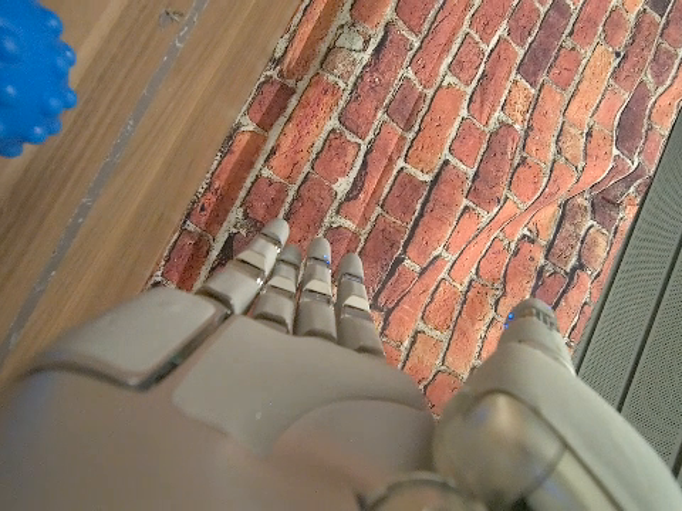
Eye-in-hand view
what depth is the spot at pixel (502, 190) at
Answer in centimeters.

58.8

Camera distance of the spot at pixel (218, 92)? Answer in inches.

15.9

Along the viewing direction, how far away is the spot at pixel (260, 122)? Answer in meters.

0.540

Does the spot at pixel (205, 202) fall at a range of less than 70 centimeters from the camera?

yes

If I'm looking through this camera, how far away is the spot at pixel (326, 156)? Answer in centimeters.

54.5

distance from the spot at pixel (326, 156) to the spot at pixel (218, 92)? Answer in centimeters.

19.4

